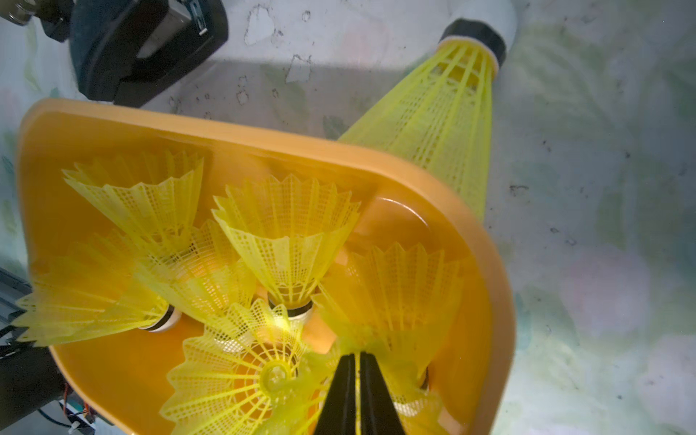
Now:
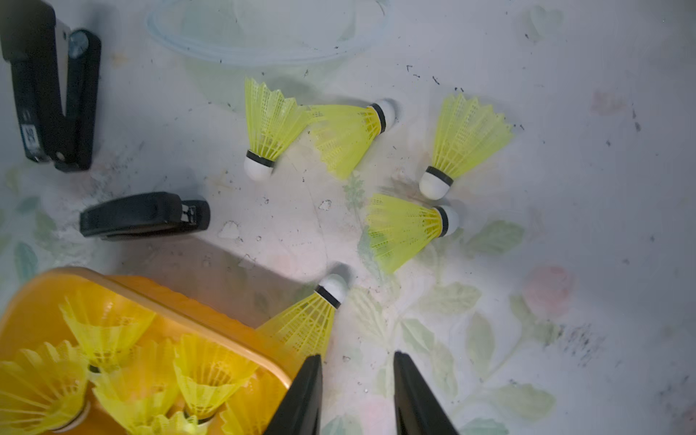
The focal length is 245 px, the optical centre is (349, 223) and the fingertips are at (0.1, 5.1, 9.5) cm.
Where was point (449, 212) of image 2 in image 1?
out of view
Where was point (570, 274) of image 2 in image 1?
out of view
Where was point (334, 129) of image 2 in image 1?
out of view
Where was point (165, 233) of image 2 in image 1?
[179, 70]
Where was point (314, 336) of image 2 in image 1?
[467, 109]
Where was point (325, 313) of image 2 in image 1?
[478, 69]
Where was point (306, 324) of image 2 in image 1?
[441, 92]
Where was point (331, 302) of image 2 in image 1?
[489, 44]
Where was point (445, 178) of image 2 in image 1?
out of view
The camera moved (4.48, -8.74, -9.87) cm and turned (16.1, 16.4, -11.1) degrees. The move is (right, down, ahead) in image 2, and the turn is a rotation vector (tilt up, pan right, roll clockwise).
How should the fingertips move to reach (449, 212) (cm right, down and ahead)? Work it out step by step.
In image 1: out of view, so can't triangulate
Estimated depth ≈ 22.1 cm
Right of the camera = (x - centre x) * depth / focal length = (449 - 349) * 22.1 / 245 = 9.0 cm
Down from the camera = (y - centre y) * depth / focal length = (212 - 223) * 22.1 / 245 = -1.0 cm
From the fingertips = (right, down, depth) - fingertips = (9.0, -1.0, 22.1) - (0.1, 5.1, 9.5) = (8.9, -6.1, 12.6) cm
Between the fingers? no
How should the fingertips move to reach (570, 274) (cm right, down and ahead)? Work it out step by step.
In image 1: out of view, so can't triangulate
Estimated depth ≈ 22.6 cm
Right of the camera ≈ 20.5 cm
Down from the camera ≈ 4.4 cm
From the fingertips = (right, down, depth) - fingertips = (20.5, 4.4, 22.6) - (0.1, 5.1, 9.5) = (20.4, -0.7, 13.1) cm
Between the fingers? no
